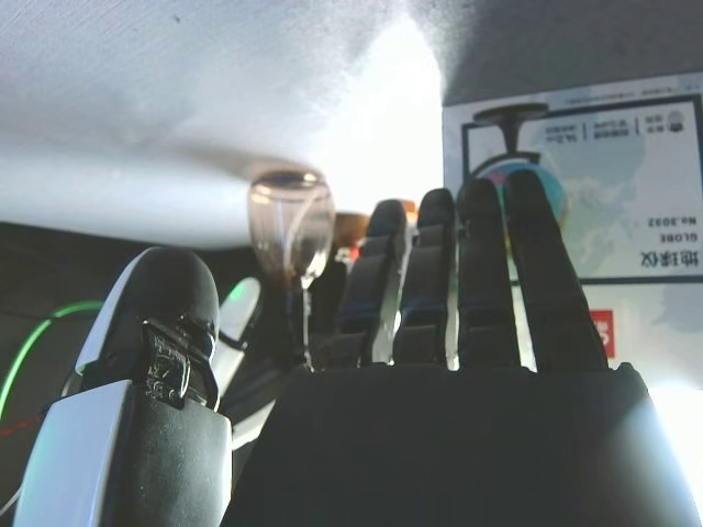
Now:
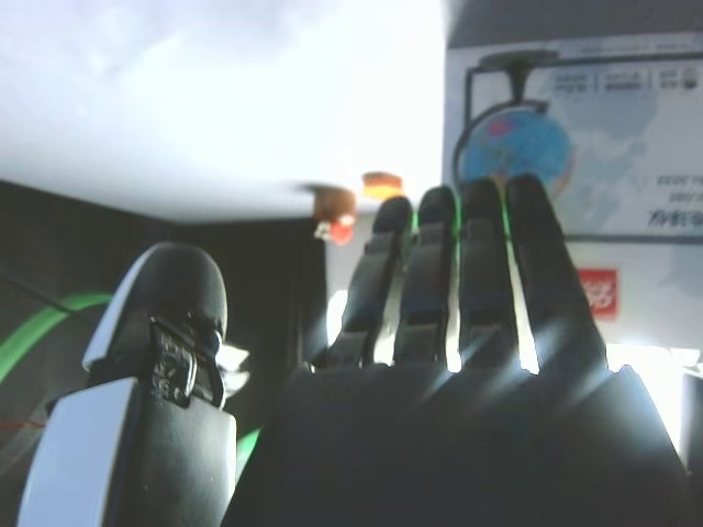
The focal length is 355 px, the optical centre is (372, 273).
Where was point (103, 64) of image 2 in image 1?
[138, 131]
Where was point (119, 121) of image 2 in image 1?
[151, 173]
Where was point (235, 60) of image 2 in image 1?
[260, 120]
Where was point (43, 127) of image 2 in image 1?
[81, 182]
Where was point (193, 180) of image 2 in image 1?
[220, 213]
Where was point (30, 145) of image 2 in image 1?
[68, 196]
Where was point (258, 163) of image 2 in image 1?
hidden
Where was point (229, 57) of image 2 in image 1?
[254, 118]
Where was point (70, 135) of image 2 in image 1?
[106, 186]
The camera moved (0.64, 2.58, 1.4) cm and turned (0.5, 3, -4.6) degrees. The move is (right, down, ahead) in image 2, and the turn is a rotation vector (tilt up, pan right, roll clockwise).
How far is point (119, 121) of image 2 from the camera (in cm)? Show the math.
In image 1: (151, 173)
Lens distortion: small
With the camera's turn undone = (151, 173) rotated by (-0.5, -3, 4.6) degrees = (134, 154)
Parallax in y = 154 - 121 = 33 px
Pixels from centre = 154 - 273 = -119 px
Depth = (focal length × move down - pixels from centre × move ahead) / parallax = (355 × 2.58 - (-119) × 1.4) / 33 = (915.9 - (-166.6)) / 33 = 1082.5 / 33 = 32.8 cm
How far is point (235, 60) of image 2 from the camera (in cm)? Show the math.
In image 1: (260, 120)
Lens distortion: small
With the camera's turn undone = (260, 120) rotated by (-0.5, -3, 4.6) degrees = (252, 112)
Parallax in y = 112 - 60 = 52 px
Pixels from centre = 112 - 273 = -161 px
Depth = (focal length × move down - pixels from centre × move ahead) / parallax = (355 × 2.58 - (-161) × 1.4) / 52 = (915.9 - (-225.4)) / 52 = 1141.3 / 52 = 21.9 cm
